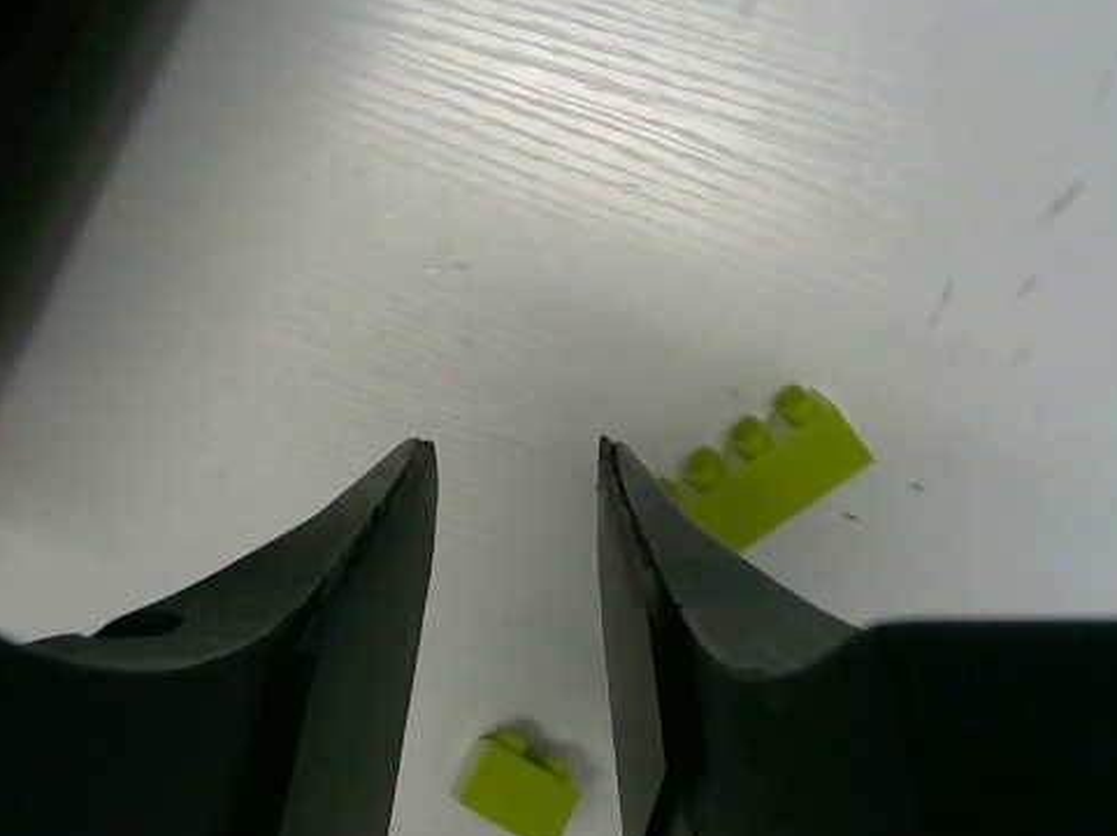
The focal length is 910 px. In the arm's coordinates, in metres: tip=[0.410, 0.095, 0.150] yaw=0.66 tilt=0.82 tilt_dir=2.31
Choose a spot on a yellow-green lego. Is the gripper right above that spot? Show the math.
Yellow-green lego: pixel (519, 788)
Going straight down, the gripper lands at: (570, 387)
Error right in the image: about -0.014 m
Error up in the image: about -0.117 m
Image right, in the arm's axes = (cos(yaw), sin(yaw)) = (cos(0.66), sin(0.66)) = (0.790, 0.613)
Image up, in the arm's axes = (-sin(yaw), cos(yaw)) = (-0.613, 0.790)
Move = error right * image right + error up * image up = -0.014 * (0.790, 0.613) + (-0.117) * (-0.613, 0.790) = (0.061, -0.101) m
Goal = tip + move = (0.410, 0.095) + (0.061, -0.101) = (0.471, -0.006) m
Length of the move = sqrt(0.061^2 + (-0.101)^2) = 0.118 m
Lined up (within 0.02 m)? 0.118 >= 0.02, so no
